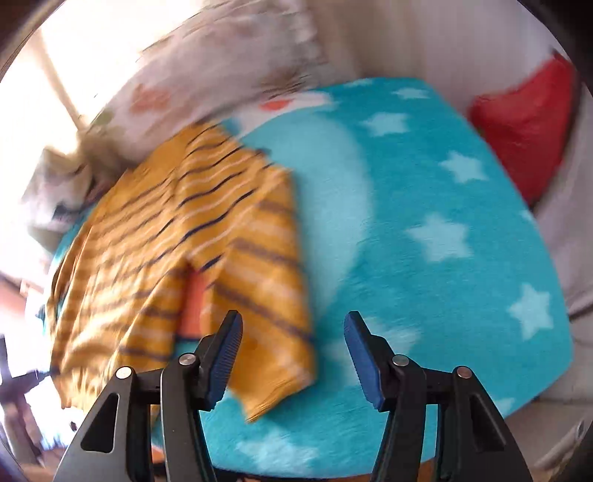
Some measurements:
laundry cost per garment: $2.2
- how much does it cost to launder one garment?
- $2.2
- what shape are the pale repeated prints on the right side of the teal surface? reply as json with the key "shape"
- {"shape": "star"}
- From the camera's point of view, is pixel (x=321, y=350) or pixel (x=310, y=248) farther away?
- pixel (x=310, y=248)
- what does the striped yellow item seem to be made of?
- it seems to be made of soft fabric.
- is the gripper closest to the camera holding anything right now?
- no, it's empty
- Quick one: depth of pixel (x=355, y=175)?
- 0.222 m
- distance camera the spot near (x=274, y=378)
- 0.149 m
